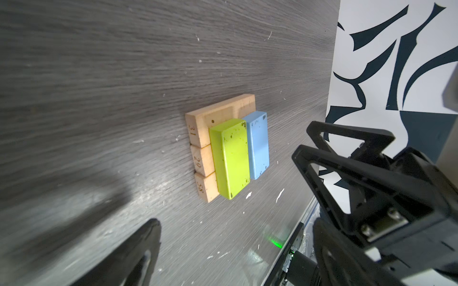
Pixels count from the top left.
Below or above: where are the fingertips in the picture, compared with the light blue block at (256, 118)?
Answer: The fingertips appear below the light blue block at (256, 118) in the picture.
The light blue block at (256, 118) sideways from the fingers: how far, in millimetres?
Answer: Estimate: 22 millimetres right.
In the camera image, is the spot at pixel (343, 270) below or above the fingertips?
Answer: In the camera image, the spot at pixel (343, 270) is below the fingertips.
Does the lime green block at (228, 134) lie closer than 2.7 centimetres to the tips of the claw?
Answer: No.
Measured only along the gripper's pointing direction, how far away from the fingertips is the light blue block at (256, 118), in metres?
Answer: Approximately 0.079 metres.
